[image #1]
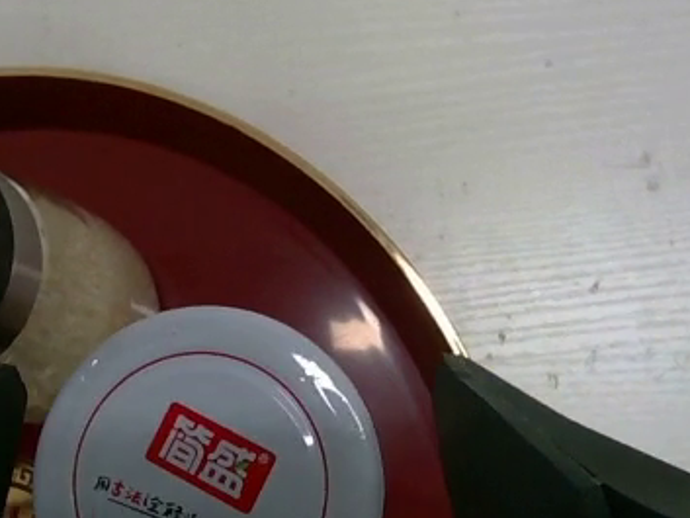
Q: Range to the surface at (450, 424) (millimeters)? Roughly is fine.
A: 140 millimeters or so.
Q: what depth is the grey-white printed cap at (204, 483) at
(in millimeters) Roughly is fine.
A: I'd estimate 128 millimeters.
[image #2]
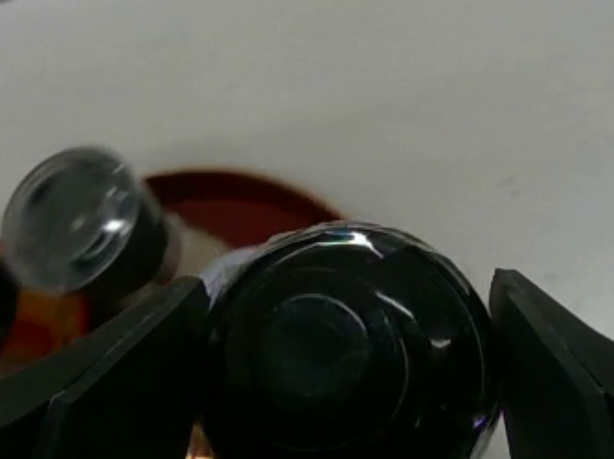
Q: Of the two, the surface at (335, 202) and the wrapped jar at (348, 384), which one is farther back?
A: It's the surface at (335, 202).
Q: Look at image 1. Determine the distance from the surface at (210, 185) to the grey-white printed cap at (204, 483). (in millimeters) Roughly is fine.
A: Looks like 128 millimeters.
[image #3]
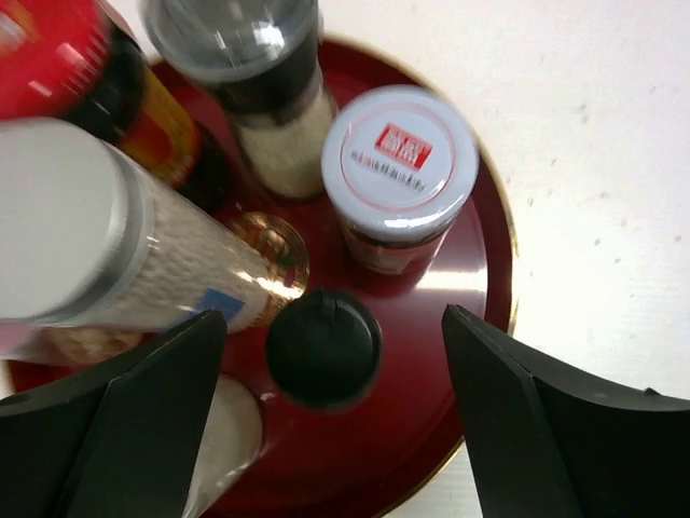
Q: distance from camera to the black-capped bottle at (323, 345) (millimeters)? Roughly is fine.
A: Somewhere near 140 millimeters.
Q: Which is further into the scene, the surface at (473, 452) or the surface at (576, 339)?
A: The surface at (576, 339) is further.
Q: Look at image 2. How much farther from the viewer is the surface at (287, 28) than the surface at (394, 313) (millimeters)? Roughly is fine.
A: Depth difference is 351 millimeters.
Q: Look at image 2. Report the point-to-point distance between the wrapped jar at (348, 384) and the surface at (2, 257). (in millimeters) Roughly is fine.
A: About 225 millimeters apart.
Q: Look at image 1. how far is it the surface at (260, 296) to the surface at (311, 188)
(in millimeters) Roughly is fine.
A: It's about 37 millimeters.
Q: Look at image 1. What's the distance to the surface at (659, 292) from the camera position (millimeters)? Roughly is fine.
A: It's 233 millimeters away.
